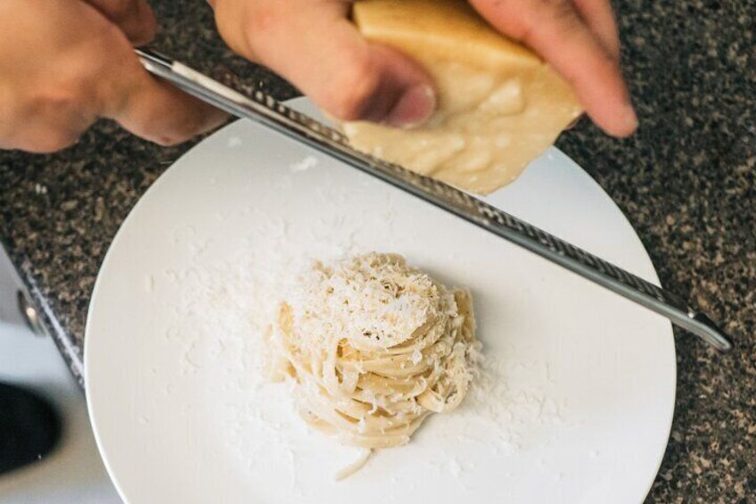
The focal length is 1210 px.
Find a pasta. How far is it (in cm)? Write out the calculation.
Location: (374, 348)
Endpoints: (271, 342), (476, 353)
Span in pixels = sqrt((476 - 271)**2 + (353 - 342)**2) = 205 px
Physical span ~ 8.9 cm
Distance = focal length * physical span / span in pixels = 1210 * 8.9 / 205 = 52.5 cm
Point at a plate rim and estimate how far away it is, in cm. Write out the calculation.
Location: (307, 101)
Endpoints: (93, 293), (672, 328)
Span in pixels = sqrt((672 - 93)**2 + (328 - 293)**2) = 580 px
Physical span ~ 27.2 cm
Distance = focal length * physical span / span in pixels = 1210 * 27.2 / 580 = 56.7 cm
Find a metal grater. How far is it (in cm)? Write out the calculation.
Location: (435, 196)
Endpoints: (141, 53), (729, 339)
Span in pixels = sqrt((729 - 141)**2 + (339 - 53)**2) = 654 px
Physical span ~ 23.6 cm
Distance = focal length * physical span / span in pixels = 1210 * 23.6 / 654 = 43.7 cm
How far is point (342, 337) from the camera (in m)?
0.53
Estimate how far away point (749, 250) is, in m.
0.58
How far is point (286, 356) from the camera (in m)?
0.53
